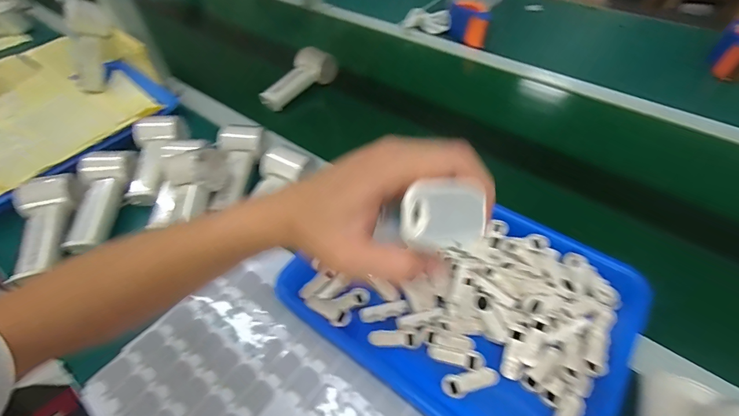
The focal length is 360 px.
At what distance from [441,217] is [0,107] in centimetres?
84.2

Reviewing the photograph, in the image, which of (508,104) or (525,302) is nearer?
(525,302)

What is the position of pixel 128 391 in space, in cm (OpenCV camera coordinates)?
(-23.8, 18.2, 35.7)

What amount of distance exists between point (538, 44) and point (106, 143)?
0.968 metres

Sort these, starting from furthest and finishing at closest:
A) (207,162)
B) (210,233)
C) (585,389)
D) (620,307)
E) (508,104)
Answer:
(508,104)
(207,162)
(620,307)
(585,389)
(210,233)

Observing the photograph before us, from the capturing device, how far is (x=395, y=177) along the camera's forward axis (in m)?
0.188

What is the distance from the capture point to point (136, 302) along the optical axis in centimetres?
25.0

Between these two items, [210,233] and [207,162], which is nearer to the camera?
[210,233]

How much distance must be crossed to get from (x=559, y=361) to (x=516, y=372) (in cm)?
4.2

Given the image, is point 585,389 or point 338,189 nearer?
point 338,189

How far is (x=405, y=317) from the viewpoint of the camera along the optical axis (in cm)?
37.9

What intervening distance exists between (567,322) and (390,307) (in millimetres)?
180

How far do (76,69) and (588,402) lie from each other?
941 millimetres

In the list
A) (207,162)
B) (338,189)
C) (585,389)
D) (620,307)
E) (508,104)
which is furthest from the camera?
(508,104)

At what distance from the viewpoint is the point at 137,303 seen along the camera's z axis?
0.823ft

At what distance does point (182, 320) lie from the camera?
0.402 meters

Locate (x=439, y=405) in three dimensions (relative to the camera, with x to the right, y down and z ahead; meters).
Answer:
(0.066, 0.184, 0.336)

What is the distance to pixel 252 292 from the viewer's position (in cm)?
41.4

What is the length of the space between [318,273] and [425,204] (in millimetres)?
275

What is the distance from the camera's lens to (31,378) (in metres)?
0.679

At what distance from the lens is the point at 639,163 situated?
68.3cm

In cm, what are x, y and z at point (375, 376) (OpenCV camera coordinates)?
(0.6, 16.5, 35.3)

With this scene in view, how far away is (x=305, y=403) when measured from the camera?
342 millimetres
